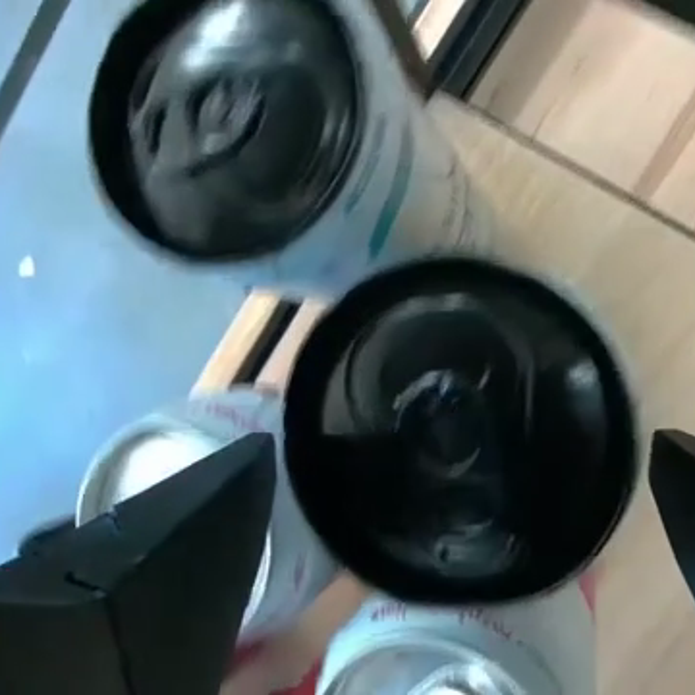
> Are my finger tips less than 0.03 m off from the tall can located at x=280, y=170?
no
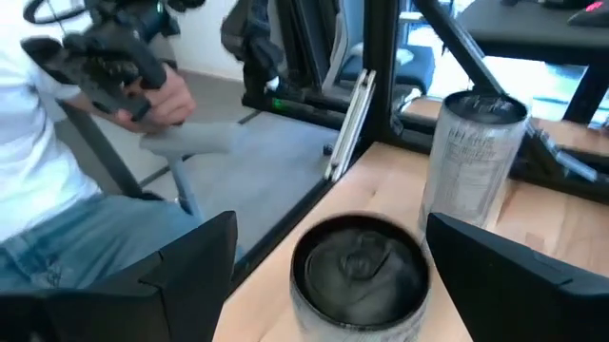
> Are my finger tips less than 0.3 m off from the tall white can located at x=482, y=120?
yes
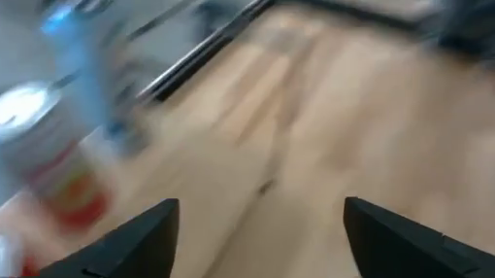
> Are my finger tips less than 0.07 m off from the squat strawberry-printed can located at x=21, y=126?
no
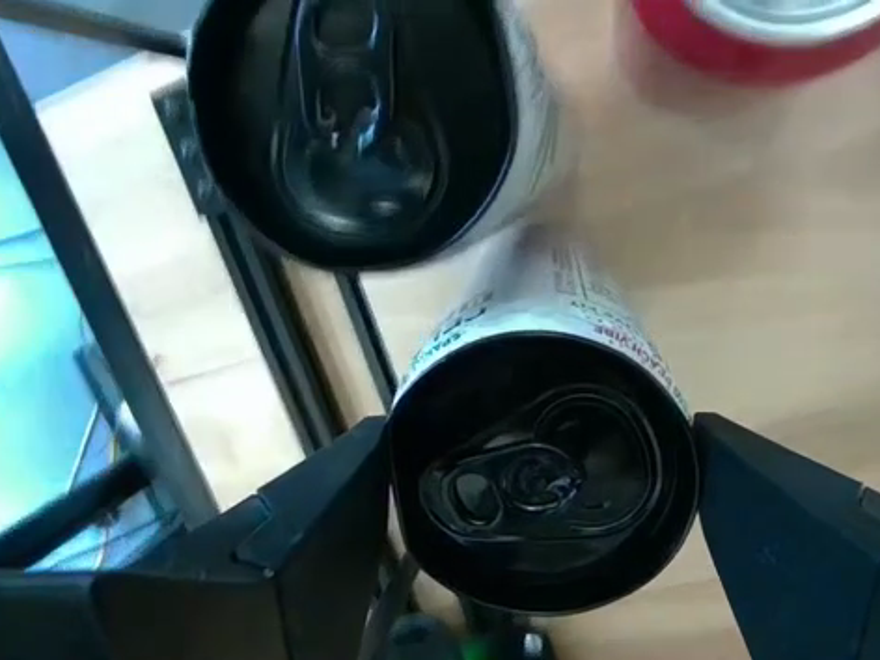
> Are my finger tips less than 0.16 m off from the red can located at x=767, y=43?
yes
